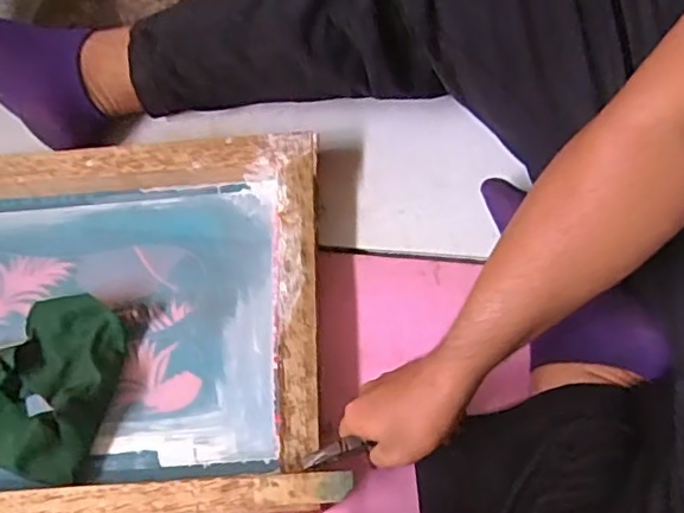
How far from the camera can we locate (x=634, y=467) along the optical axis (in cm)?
48.0

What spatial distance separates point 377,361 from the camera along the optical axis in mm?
632

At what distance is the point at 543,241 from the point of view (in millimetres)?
432

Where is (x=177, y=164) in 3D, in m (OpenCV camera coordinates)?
(-0.165, -0.090, 0.692)

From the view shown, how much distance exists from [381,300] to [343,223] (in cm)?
9.5

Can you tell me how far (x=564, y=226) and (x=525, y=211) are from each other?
0.04 m

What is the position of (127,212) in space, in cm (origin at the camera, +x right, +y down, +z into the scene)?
(-22.1, -4.2, 71.1)

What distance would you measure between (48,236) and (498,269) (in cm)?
47.7

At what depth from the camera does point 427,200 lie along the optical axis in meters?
0.69

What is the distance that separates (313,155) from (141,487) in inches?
13.82

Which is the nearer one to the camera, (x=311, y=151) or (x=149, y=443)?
(x=149, y=443)

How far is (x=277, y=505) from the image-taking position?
21.58 inches

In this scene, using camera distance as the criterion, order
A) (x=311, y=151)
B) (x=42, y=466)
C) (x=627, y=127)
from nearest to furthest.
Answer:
(x=627, y=127) → (x=42, y=466) → (x=311, y=151)

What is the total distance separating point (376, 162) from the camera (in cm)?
71.1

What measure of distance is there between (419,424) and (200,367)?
0.24 metres

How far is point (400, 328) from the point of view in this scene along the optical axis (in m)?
0.64

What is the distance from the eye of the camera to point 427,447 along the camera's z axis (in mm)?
515

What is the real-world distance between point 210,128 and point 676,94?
506mm

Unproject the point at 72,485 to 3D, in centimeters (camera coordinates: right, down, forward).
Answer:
(-23.5, 20.2, 57.8)

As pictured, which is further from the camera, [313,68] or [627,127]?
[313,68]

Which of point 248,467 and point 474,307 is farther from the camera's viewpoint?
point 248,467

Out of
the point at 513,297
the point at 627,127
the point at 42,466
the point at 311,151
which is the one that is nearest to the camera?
the point at 627,127

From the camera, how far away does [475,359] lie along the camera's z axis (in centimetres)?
47.4
